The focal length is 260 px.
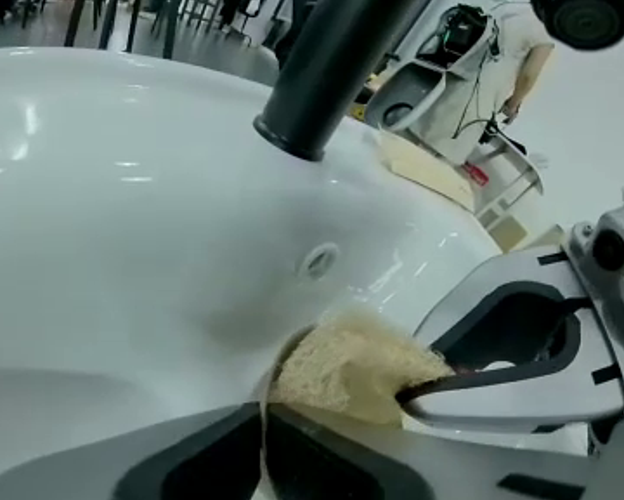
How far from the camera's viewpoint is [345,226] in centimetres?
15.5

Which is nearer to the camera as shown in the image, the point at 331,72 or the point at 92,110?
the point at 92,110

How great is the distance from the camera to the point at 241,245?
0.114m

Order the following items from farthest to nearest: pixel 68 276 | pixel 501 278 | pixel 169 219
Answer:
pixel 501 278
pixel 169 219
pixel 68 276

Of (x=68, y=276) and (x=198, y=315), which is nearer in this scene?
(x=68, y=276)

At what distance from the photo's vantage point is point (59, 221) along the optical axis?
2.27 inches

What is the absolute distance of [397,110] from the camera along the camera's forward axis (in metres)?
1.240

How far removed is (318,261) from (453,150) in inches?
58.88

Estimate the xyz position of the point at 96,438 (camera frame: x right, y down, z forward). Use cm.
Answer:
(-9.8, 8.7, 7.7)

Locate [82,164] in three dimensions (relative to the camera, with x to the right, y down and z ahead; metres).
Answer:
(-0.076, -0.032, 0.067)

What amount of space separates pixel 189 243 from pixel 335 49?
108mm

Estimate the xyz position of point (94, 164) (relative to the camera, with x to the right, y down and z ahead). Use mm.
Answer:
(-74, -32, 70)

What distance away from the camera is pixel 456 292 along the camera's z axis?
0.449ft

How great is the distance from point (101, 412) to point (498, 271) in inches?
8.44

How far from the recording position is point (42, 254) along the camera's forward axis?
53 millimetres

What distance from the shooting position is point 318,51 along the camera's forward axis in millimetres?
108

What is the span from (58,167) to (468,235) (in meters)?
0.347

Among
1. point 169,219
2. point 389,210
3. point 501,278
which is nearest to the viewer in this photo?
point 169,219

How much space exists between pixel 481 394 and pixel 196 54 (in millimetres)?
2884

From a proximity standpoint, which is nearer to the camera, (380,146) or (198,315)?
(198,315)

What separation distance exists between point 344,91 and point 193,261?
0.355ft

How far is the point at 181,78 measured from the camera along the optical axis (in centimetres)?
11.7

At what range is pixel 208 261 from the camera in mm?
105
